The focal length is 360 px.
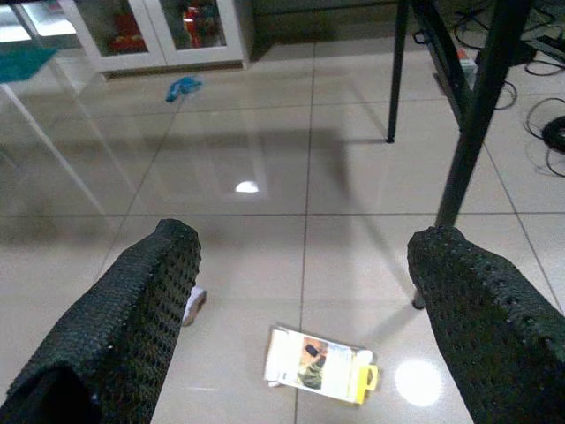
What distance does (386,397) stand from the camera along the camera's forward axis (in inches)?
25.43

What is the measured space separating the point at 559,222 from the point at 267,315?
0.732 metres

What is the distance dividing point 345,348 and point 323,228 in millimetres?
328

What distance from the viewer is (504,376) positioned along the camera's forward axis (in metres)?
0.063

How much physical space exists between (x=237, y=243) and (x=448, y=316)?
0.861 metres

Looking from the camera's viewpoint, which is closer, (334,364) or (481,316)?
(481,316)

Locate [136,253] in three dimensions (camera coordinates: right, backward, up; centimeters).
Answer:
(-3.2, -7.7, -1.0)

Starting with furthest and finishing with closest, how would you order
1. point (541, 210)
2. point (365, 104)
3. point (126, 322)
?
point (365, 104) → point (541, 210) → point (126, 322)

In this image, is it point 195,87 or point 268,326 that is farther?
point 195,87

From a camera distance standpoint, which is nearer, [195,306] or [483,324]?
[483,324]

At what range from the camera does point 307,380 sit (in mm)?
646

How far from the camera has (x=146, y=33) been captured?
144.7 cm

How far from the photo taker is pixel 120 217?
103.8 cm

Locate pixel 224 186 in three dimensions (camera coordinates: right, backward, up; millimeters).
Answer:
(-172, -1072, 58)

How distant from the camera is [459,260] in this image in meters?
0.077

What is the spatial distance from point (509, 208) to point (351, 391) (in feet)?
2.020

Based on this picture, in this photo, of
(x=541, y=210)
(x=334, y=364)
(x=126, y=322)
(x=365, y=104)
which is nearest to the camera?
(x=126, y=322)

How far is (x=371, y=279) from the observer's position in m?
0.811

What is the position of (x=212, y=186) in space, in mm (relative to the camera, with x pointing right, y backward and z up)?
(-211, -1079, 58)

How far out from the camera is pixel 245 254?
0.899 m

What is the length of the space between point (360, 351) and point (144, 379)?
0.685m

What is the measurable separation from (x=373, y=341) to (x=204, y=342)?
35.7 centimetres

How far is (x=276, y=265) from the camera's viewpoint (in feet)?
2.847
